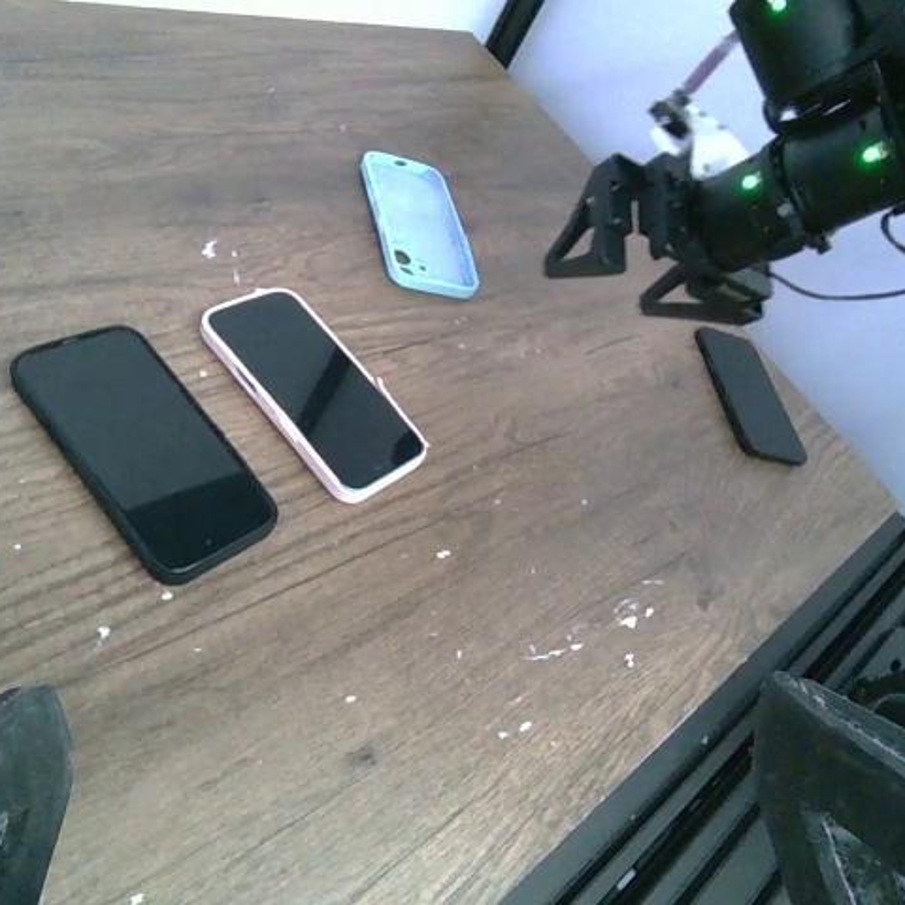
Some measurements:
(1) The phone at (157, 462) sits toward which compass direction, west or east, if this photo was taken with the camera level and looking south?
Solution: east
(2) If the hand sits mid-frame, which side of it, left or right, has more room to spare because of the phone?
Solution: right
